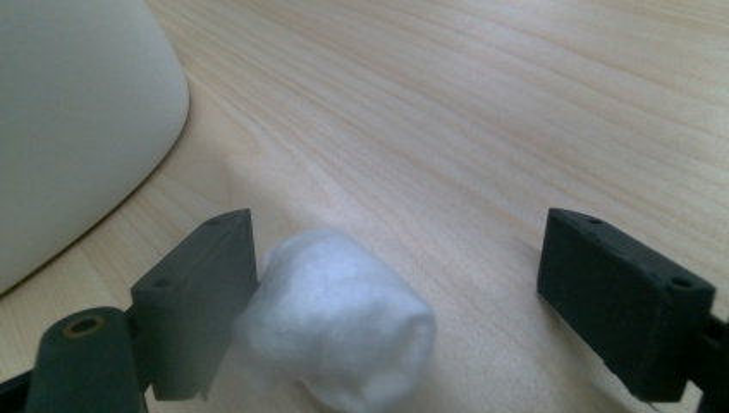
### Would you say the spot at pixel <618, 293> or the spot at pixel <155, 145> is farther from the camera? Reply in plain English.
The spot at pixel <155, 145> is deeper.

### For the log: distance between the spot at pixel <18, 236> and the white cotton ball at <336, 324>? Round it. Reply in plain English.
It comes to 0.12 m.

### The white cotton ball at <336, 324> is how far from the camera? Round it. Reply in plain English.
It's 0.08 m away.

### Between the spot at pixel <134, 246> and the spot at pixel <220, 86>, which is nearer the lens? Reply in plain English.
The spot at pixel <134, 246> sits closer.

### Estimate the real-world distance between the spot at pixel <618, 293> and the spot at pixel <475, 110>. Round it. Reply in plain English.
0.09 m or so.

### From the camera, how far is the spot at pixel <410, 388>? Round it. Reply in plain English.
Roughly 0.08 m.

